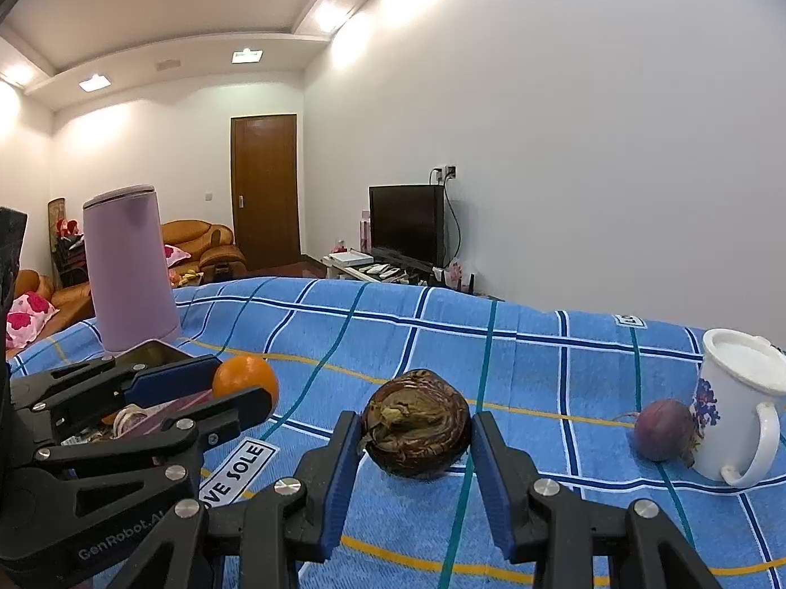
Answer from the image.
(1) If I tell a helper to swap the orange @ 242,371 with the shrivelled brown fruit @ 417,425, in which direction would they carry the orange @ 242,371 across the image, left or right?
Solution: right
(2) To switch this shot from landscape to portrait, suppose you rotate it a quarter turn to the right, clockwise. Would the orange @ 242,371 then sit above or below the purple fruit @ 663,427?
Solution: above
(3) Scanning the image from right to left, is the purple fruit @ 663,427 passed before the shrivelled brown fruit @ 417,425?
Solution: yes
(4) If the camera moved only as far as the purple fruit @ 663,427 is away, would it still fall short of the shrivelled brown fruit @ 417,425?
Solution: no
(5) Pulled directly away from the camera, would the shrivelled brown fruit @ 417,425 lead the way ahead of the purple fruit @ 663,427?
Solution: no
